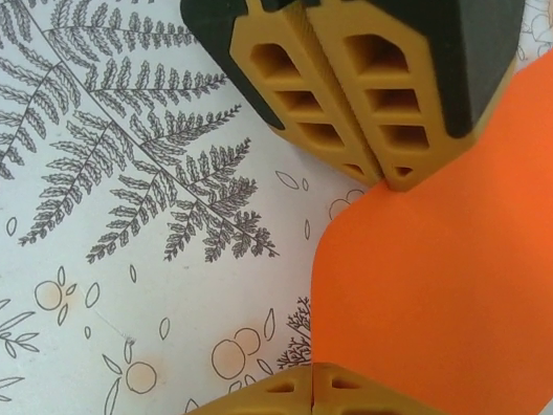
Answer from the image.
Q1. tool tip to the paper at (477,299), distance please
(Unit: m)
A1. 0.074m

